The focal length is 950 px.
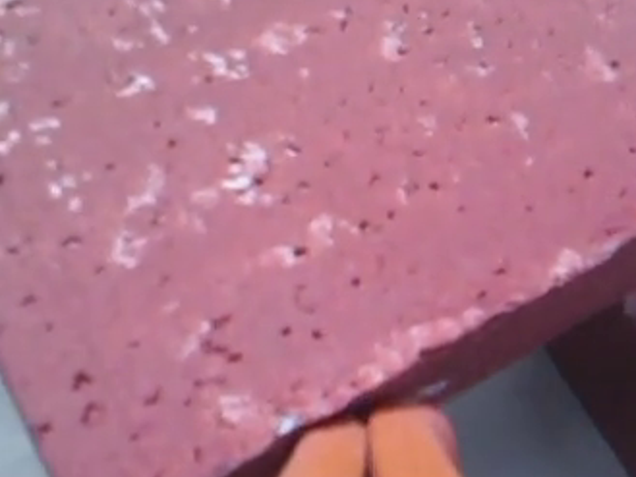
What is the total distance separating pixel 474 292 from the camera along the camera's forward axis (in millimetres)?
115

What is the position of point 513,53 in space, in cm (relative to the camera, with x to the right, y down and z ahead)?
(2.7, -2.6, 12.9)

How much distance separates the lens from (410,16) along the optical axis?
0.428 ft

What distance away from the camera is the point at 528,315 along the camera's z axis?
0.402ft

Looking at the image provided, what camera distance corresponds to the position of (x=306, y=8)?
0.130 metres

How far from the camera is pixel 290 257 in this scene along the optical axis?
0.376 ft

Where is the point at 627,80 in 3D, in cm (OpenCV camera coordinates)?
(4.3, -2.2, 12.9)

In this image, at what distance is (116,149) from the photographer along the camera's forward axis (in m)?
0.119

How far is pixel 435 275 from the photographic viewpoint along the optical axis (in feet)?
0.378

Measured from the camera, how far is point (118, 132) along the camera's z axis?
0.120m

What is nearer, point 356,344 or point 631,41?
point 356,344

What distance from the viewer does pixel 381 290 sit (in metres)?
0.114

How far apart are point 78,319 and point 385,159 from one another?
0.042 m

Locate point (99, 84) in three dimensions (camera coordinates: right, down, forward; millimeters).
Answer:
(-27, -20, 122)

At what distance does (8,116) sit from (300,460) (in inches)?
2.20

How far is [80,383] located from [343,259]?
33mm

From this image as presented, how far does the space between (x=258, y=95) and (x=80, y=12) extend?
2.6 centimetres

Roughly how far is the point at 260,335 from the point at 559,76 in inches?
2.16

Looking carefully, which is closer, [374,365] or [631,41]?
[374,365]

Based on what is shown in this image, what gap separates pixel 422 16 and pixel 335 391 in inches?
2.14

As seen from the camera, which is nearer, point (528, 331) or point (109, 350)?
point (109, 350)
